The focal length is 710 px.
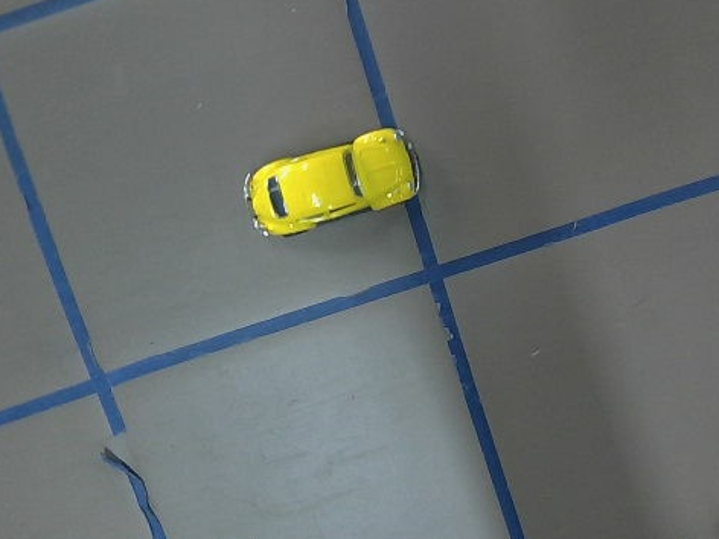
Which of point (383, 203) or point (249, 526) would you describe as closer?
point (383, 203)

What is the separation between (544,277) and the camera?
0.48 m

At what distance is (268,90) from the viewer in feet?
1.57

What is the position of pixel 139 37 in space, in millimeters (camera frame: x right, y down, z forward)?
(-143, -151, 481)

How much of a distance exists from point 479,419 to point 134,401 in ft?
0.79

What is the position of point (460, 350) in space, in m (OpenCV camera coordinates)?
(0.070, 0.057, 0.484)

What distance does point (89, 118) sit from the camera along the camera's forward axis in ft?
1.59

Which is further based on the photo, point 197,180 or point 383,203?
point 197,180

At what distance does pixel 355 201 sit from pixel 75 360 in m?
0.23

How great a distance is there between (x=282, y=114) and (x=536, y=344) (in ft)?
0.76

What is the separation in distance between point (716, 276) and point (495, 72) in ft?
0.68

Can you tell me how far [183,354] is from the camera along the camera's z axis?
1.620 ft

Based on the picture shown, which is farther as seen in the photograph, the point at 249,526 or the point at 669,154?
the point at 249,526

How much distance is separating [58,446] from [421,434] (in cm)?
25.3

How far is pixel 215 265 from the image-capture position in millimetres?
489

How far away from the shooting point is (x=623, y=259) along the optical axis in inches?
18.66

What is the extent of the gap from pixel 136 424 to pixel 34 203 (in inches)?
6.44

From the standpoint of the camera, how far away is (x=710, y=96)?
1.522ft

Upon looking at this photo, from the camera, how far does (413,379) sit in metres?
0.49

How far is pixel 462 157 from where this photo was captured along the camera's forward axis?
1.562ft

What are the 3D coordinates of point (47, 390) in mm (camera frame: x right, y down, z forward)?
(-214, 84, 500)
